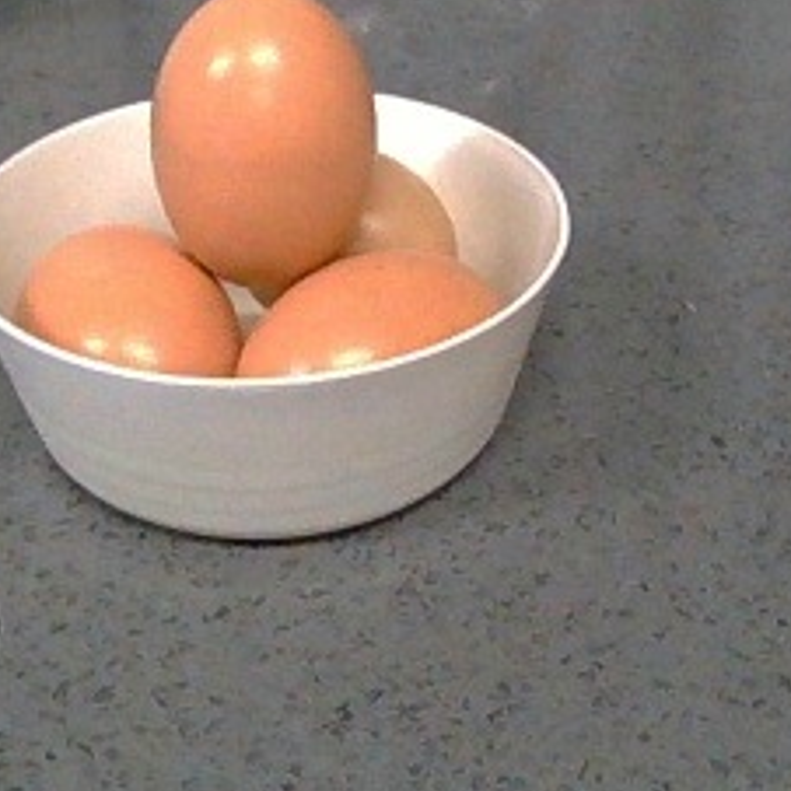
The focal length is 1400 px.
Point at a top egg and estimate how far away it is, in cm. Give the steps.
Pixel: (264, 103)
Edges: (152, 136), (372, 136)
Apparent size = 372 − 152 = 220 px
Actual size ≈ 4.1 cm
Depth = focal length × actual size / apparent size = 1400 × 4.1 / 220 = 26.1 cm
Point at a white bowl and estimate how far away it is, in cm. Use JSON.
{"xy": [288, 453], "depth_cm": 23.4}
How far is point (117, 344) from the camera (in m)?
0.247
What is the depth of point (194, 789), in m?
0.210
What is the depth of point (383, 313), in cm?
24.7
